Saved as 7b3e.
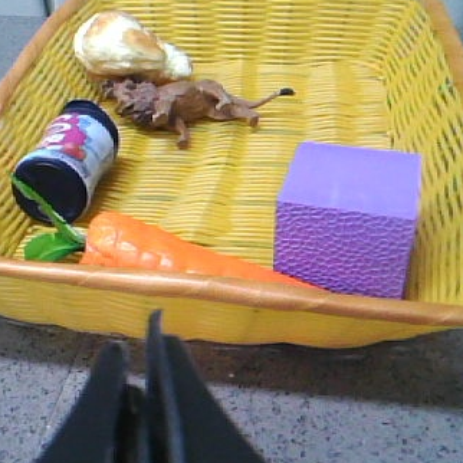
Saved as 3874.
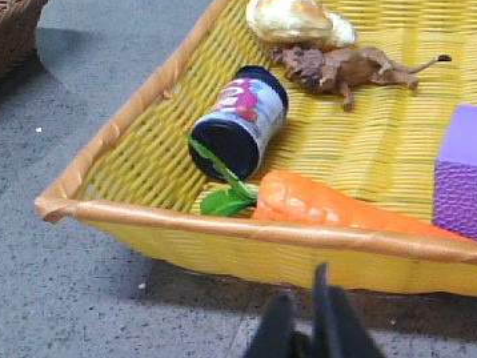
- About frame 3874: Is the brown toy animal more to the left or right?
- Right.
